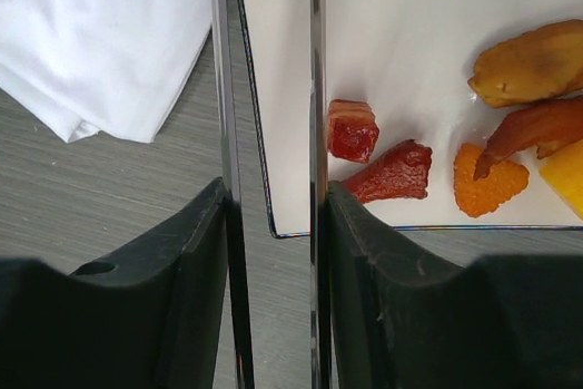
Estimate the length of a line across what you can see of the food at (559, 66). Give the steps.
Real size ≈ 3.0 cm
Endpoints: (548, 25), (566, 92)
Apparent size = √((566 - 548)² + (92 - 25)²) = 69 px
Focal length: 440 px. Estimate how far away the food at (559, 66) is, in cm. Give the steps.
Distance from the camera = focal length · real size / apparent size = 440 · 3.0 / 69 = 19.1 cm
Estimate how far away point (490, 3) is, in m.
0.19
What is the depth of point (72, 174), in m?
0.28
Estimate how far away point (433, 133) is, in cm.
21.5
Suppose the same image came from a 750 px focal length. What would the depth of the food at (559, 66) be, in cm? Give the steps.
Distance from the camera = focal length · real size / apparent size = 750 · 3.0 / 69 = 32.6 cm
